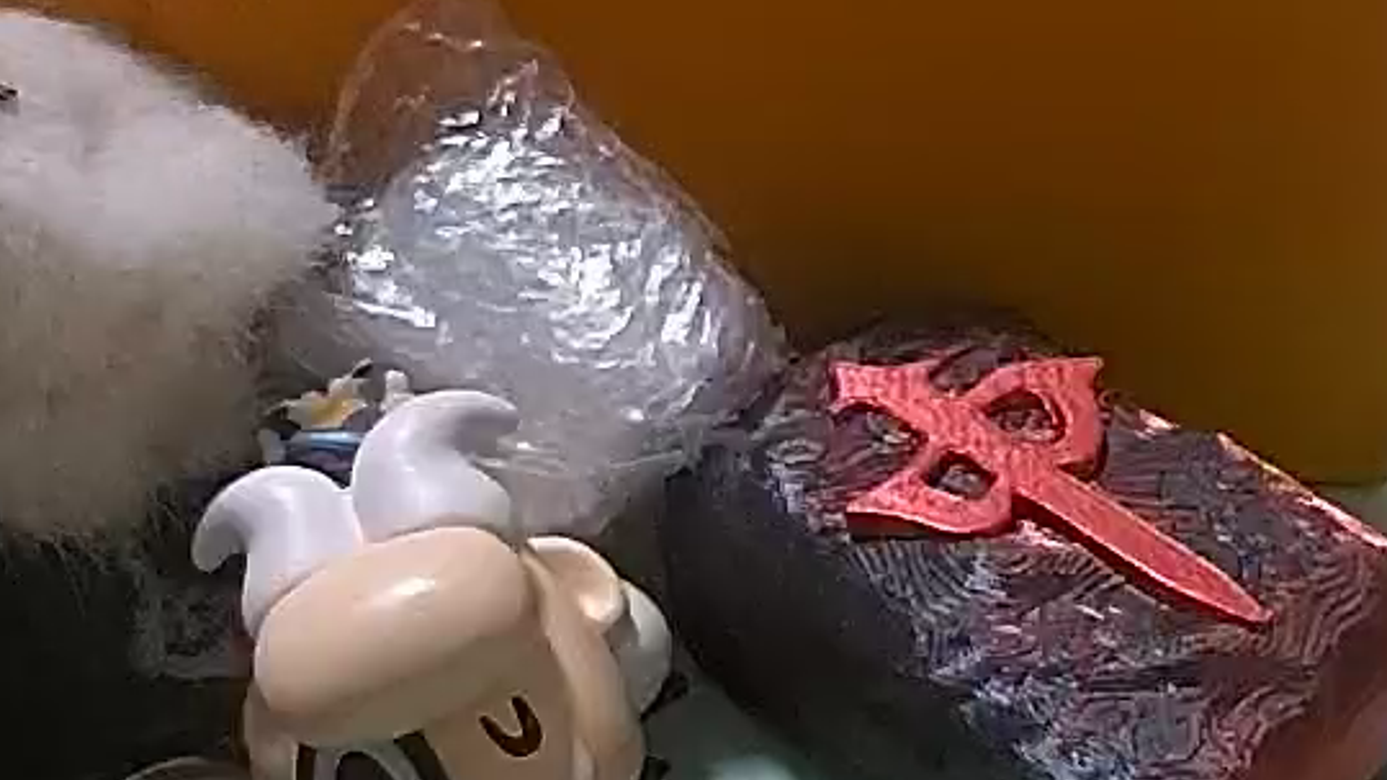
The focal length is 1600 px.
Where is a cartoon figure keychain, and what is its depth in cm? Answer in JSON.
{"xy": [443, 706], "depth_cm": 10.7}
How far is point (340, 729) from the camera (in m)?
0.11
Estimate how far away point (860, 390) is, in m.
0.14
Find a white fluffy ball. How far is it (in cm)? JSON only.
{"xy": [32, 269], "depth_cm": 11.2}
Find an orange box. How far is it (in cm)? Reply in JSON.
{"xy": [778, 37], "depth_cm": 13.6}
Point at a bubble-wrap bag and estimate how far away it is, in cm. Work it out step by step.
Position in the image: (521, 243)
Opposite edges: (386, 390), (634, 150)
Size in pixels = √((634 - 386)² + (390 - 150)²) = 345 px
Physical size ≈ 3.1 cm
Depth = focal length × physical size / size in pixels = 1600 × 3.1 / 345 = 14.4 cm
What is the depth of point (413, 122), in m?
0.14
